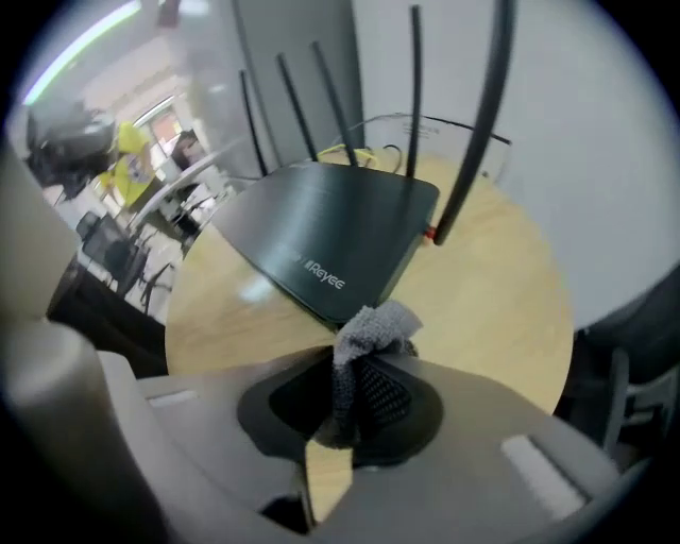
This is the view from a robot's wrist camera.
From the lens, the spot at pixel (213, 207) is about 1944 millimetres away.
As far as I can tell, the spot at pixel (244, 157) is 377 millimetres from the camera.
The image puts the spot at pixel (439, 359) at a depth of 90 millimetres.
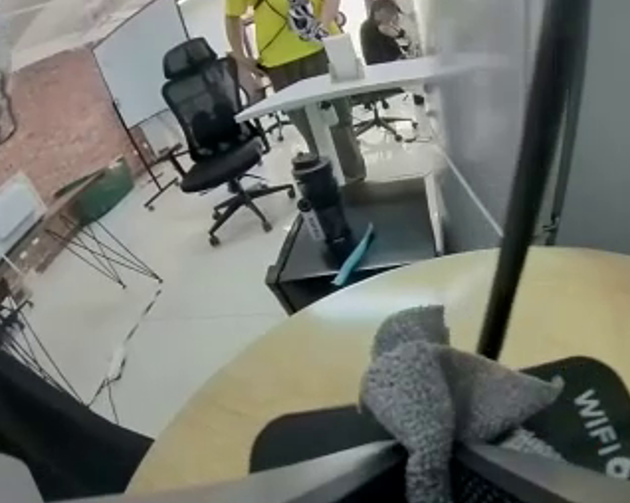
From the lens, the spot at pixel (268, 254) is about 1748 millimetres away.
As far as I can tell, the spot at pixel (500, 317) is 97 millimetres from the camera.
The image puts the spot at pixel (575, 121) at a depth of 175 millimetres.
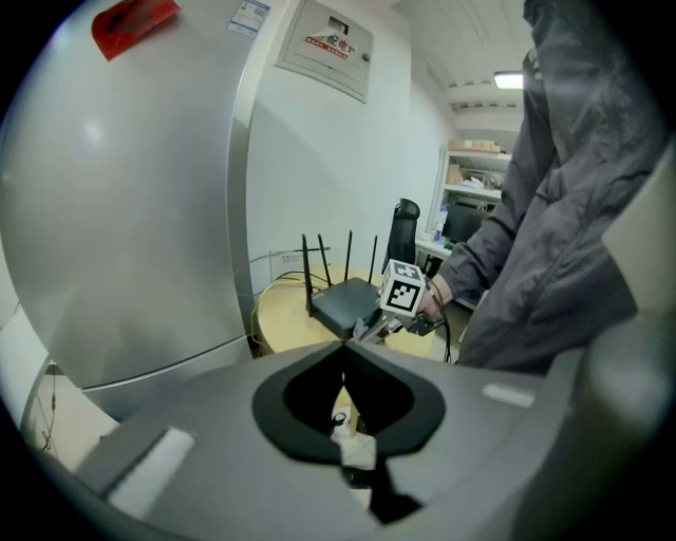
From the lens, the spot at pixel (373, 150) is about 740 millimetres away.
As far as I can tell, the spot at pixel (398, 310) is 270 millimetres from the camera.
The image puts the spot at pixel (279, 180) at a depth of 550 millimetres.
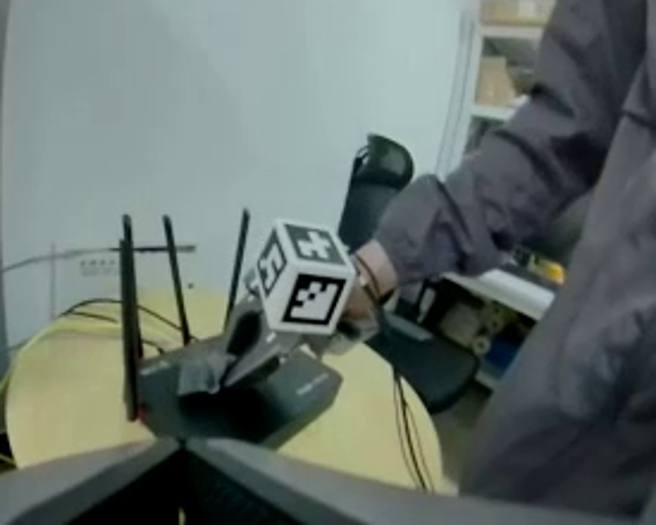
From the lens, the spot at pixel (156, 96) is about 556 millimetres away.
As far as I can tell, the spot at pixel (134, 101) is 528 millimetres from the camera.
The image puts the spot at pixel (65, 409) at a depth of 300 millimetres.
